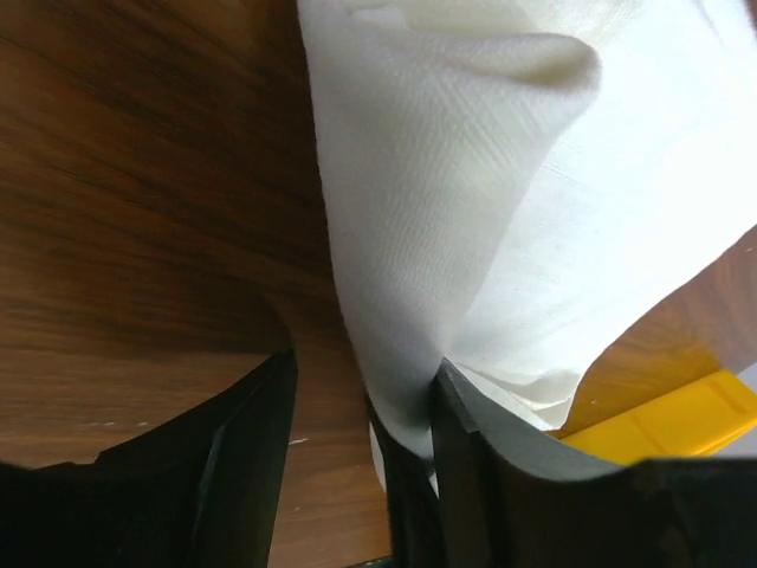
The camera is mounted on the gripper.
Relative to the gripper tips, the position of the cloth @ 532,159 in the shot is higher.
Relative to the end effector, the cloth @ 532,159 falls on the right.
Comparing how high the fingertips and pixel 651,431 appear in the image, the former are higher.
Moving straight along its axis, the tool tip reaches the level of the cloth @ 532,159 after 13 mm.
